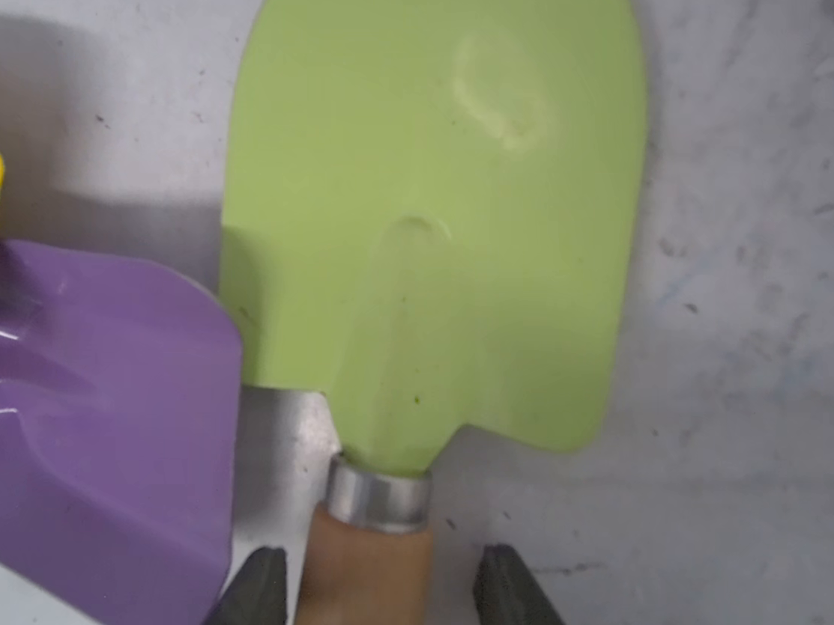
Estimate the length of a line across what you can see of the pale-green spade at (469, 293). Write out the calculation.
Real size ≈ 7.0 cm
Edges: (221, 269), (620, 308)
Size in pixels = √((620 − 221)² + (308 − 269)²) = 401 px
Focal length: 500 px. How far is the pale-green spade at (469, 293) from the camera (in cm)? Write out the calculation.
Distance = focal length × real size ÷ size in pixels = 500 × 7.0 ÷ 401 = 8.7 cm
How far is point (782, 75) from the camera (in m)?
0.080
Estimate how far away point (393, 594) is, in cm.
8.1
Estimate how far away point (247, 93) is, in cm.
9.0
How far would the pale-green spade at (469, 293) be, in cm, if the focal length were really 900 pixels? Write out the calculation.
Distance = focal length × real size ÷ size in pixels = 900 × 7.0 ÷ 401 = 15.7 cm
